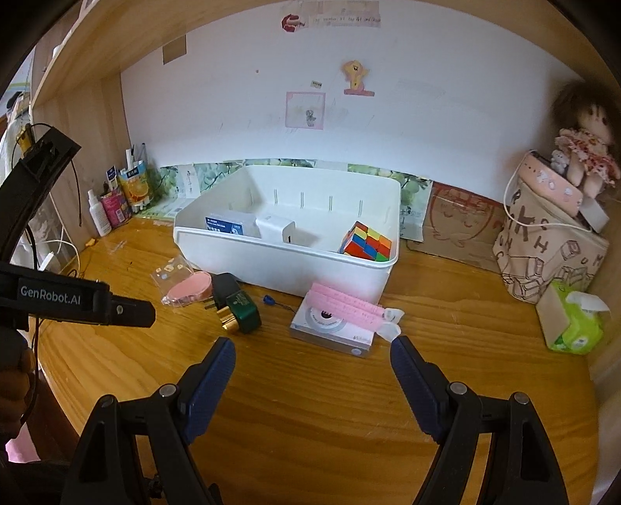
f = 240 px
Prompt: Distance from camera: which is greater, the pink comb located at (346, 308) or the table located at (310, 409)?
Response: The pink comb.

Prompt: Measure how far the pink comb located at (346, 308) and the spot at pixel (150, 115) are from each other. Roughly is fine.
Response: About 26 in.

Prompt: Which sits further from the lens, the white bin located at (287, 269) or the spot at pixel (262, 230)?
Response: The spot at pixel (262, 230).

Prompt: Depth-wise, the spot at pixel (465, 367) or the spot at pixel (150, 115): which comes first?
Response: The spot at pixel (465, 367).

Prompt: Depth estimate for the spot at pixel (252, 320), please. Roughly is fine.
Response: About 10 in.

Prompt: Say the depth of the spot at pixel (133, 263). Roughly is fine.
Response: About 15 in.

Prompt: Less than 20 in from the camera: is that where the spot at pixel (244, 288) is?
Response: Yes.

